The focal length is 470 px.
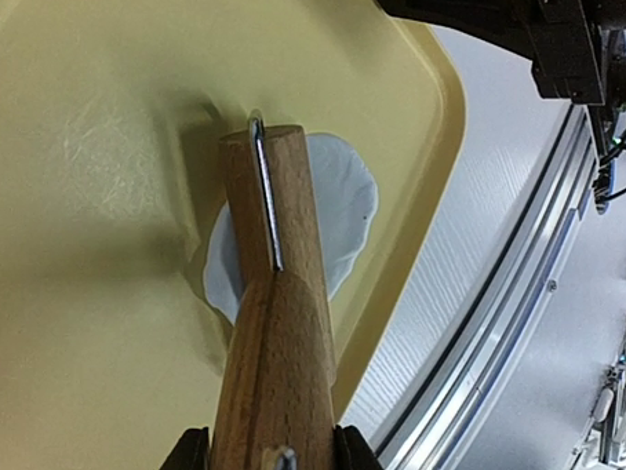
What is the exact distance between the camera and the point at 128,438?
0.17 meters

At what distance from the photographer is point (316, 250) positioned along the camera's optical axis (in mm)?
154

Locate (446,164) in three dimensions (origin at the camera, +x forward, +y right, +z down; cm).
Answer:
(26.0, 7.7, -3.9)

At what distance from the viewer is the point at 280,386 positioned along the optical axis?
90 millimetres

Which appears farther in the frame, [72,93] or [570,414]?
[570,414]

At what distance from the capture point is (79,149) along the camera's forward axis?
13.9 cm

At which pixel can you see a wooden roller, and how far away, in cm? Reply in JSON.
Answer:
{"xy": [280, 297], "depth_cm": 12.4}

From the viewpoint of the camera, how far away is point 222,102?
17.0 cm

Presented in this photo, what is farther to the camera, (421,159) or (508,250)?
(508,250)

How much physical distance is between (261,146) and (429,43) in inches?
5.83

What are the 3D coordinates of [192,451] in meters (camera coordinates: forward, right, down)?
(0.074, -0.020, 0.038)

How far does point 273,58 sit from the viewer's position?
7.03 inches

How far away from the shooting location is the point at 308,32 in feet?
0.61

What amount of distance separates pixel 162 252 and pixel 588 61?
16.7cm

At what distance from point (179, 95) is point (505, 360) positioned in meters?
0.31

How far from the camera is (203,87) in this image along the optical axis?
16.4cm

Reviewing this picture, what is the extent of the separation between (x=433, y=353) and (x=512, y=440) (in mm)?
205
